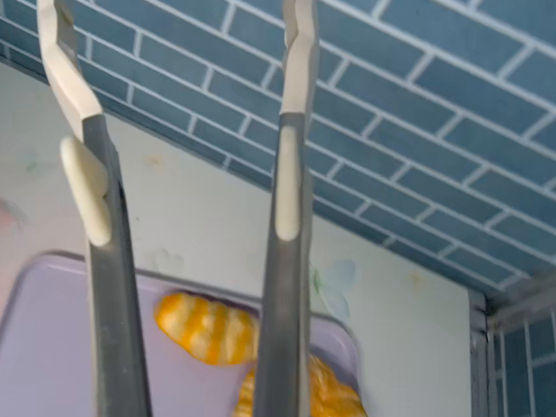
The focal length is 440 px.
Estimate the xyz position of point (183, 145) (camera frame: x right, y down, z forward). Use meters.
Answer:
(-0.136, -0.083, 0.611)

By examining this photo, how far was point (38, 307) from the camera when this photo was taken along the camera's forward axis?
1.385ft

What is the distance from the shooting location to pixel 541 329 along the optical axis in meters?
0.650

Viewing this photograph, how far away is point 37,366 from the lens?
39.7 centimetres

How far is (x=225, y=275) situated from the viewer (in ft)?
1.754

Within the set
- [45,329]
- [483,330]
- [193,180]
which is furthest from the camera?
[483,330]

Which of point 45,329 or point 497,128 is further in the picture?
point 497,128

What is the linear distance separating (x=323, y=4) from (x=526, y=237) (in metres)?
0.371

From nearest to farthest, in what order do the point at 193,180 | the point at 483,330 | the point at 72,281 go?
the point at 72,281 < the point at 193,180 < the point at 483,330

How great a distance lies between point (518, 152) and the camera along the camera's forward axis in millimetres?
513

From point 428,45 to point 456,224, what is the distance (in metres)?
0.249

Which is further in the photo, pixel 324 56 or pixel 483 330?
pixel 483 330

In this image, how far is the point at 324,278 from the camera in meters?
0.587

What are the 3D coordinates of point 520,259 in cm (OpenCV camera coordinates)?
(29.7, 5.8, 63.5)

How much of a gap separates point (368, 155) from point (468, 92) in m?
0.125

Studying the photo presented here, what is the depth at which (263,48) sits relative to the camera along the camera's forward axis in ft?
1.553

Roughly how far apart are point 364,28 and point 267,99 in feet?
0.433

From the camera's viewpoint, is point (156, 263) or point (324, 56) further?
point (156, 263)

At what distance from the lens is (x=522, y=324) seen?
67.7 centimetres

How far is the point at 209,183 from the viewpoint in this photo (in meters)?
0.588

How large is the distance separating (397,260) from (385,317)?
8.4cm

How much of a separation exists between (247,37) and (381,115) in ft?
0.544

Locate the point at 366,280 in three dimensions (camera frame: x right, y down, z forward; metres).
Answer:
(0.107, 0.086, 0.613)
